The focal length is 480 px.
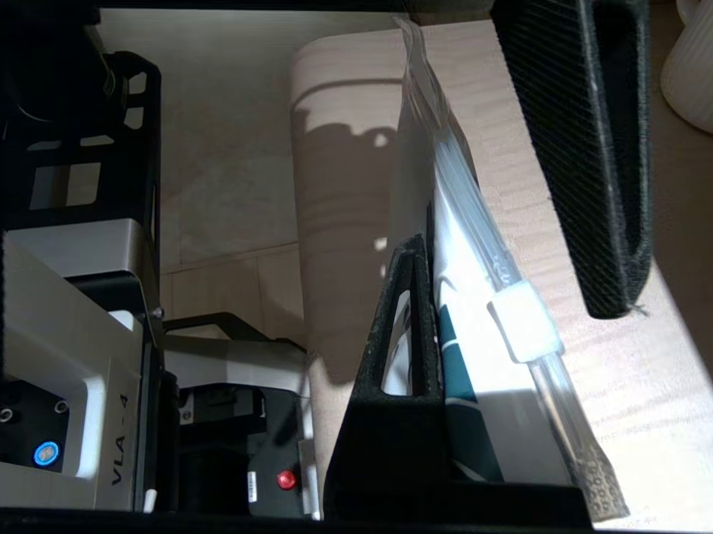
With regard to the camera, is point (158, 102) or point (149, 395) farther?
point (158, 102)

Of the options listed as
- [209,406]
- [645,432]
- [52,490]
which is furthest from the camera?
[209,406]

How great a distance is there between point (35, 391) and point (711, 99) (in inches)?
20.05

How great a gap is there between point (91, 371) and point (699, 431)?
1.139ft

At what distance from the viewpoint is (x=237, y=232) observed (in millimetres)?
1189

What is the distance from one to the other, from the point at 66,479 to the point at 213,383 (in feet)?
1.702

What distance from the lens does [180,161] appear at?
133.5 centimetres

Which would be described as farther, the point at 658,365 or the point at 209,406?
the point at 209,406

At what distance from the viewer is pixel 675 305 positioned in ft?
0.835

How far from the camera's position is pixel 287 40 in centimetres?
157.1

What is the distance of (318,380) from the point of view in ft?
0.839

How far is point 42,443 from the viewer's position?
0.352 m

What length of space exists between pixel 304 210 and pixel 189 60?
1.484m

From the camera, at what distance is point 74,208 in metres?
0.432

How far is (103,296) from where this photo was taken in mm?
394

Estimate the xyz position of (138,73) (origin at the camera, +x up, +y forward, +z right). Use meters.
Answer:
(0.202, 0.515, -0.225)

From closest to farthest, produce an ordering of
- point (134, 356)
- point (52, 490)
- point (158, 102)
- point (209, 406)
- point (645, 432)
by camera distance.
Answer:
point (645, 432) < point (52, 490) < point (134, 356) < point (158, 102) < point (209, 406)

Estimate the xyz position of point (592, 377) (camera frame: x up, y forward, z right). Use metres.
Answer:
(-0.057, 0.237, 0.122)

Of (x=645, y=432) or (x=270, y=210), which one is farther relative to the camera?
(x=270, y=210)

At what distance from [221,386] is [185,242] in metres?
0.501

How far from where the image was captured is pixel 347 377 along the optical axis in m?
0.252

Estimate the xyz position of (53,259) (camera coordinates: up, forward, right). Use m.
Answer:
(0.006, 0.404, -0.243)

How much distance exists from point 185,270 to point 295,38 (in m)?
0.883
